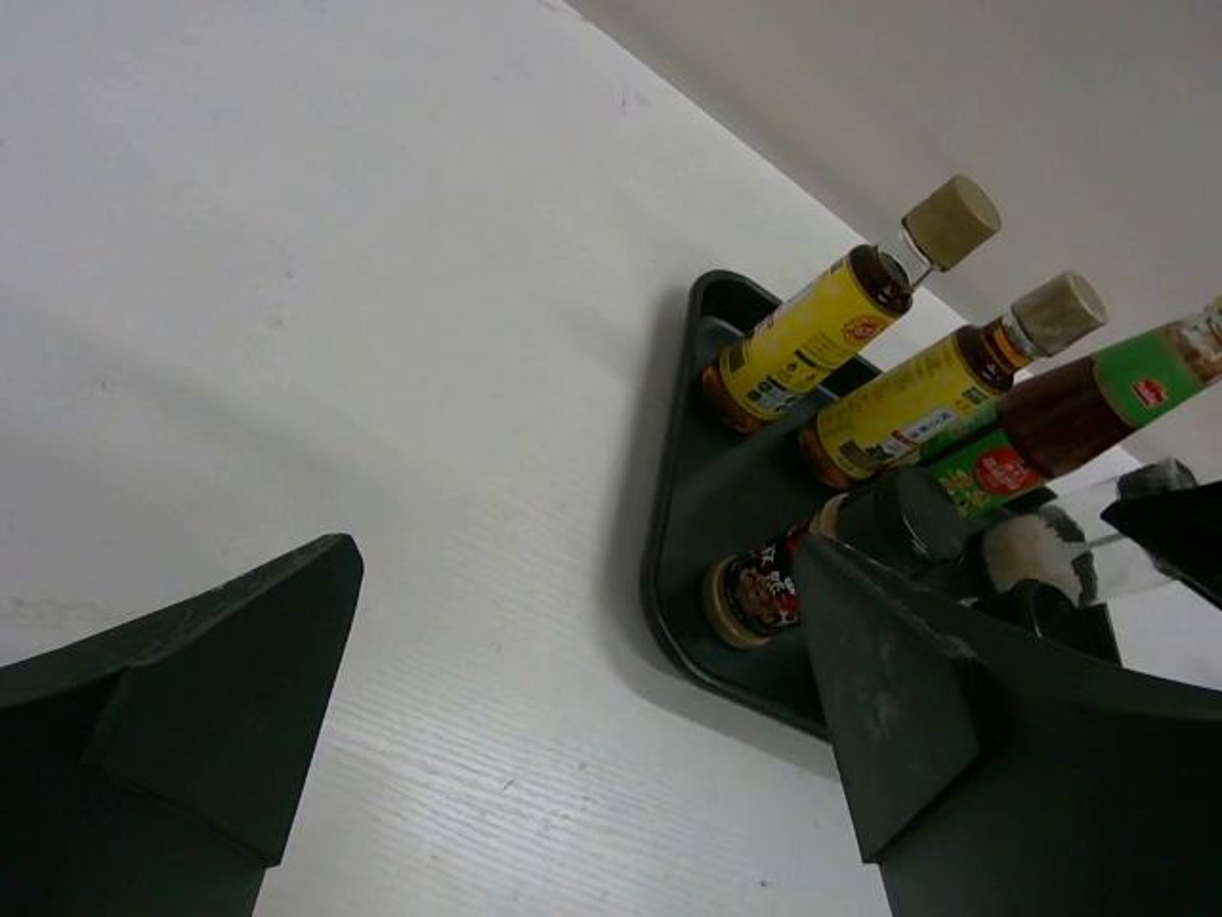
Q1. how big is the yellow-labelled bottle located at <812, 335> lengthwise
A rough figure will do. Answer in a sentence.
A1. It measures roughly 6 inches.

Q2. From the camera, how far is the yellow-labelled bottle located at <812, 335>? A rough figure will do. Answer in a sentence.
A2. That's 13 inches.

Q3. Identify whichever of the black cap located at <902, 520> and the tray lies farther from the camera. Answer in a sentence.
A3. That would be the tray.

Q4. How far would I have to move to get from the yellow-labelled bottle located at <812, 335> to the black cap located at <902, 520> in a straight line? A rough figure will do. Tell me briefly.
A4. Close to 5 inches.

